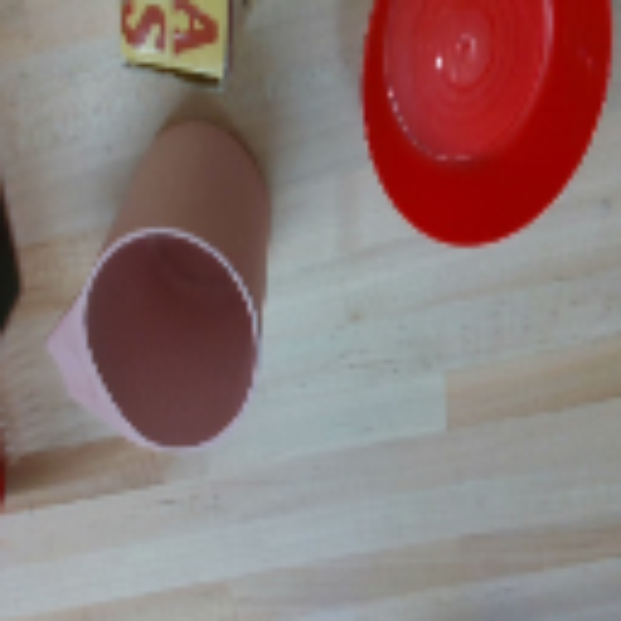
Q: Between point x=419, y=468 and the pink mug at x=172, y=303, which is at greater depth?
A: Point x=419, y=468.
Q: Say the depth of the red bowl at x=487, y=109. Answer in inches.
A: 13.0 inches.
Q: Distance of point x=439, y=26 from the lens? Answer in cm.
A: 31.7 centimeters.
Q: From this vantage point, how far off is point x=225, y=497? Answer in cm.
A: 42.1 centimeters.
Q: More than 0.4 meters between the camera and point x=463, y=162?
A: No.
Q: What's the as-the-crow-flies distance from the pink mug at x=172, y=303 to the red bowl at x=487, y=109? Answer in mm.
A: 192 millimeters.
